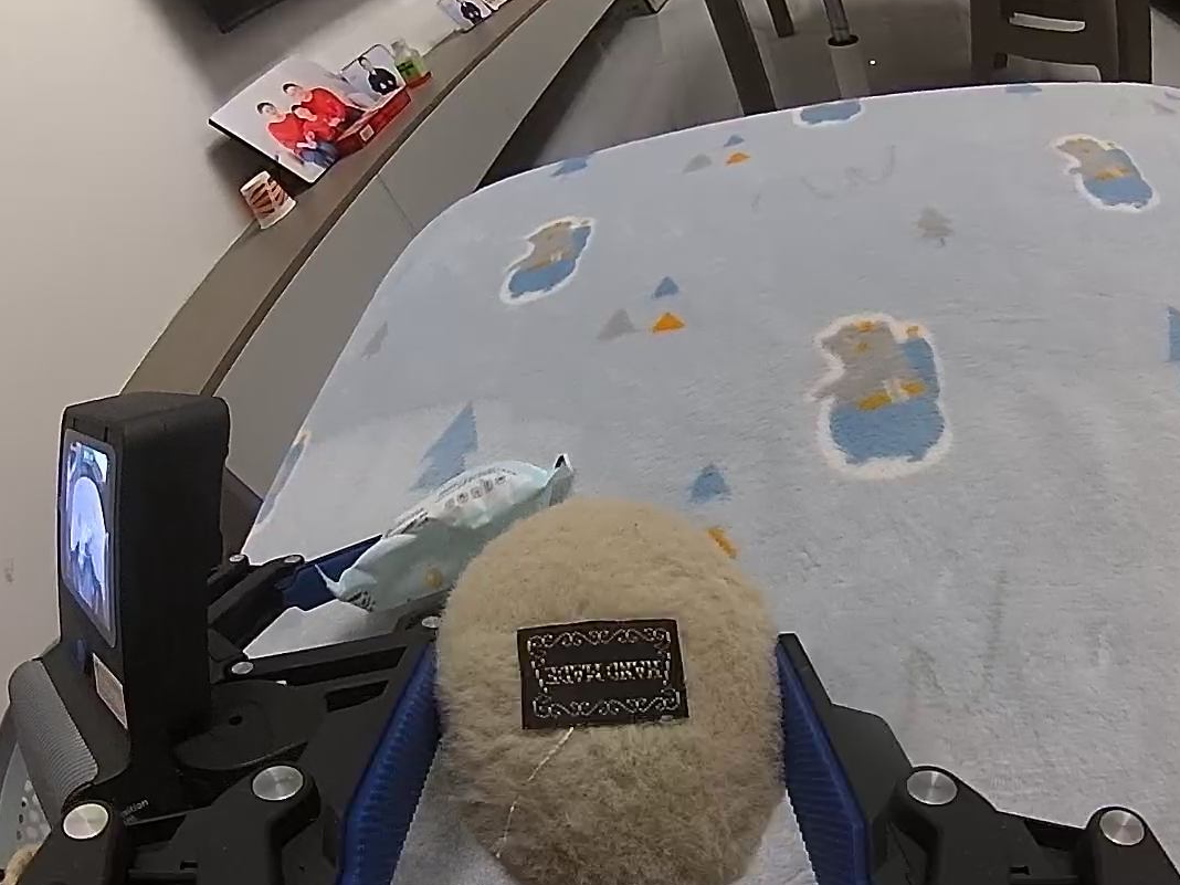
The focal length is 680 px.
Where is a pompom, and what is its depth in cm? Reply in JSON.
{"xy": [612, 716], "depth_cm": 10.1}
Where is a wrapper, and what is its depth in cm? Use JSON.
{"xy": [457, 528], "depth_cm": 23.4}
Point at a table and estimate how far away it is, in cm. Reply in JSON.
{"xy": [1043, 296], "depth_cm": 24.9}
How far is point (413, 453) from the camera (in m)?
0.345
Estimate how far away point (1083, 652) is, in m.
0.168
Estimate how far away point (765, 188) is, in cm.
37.3
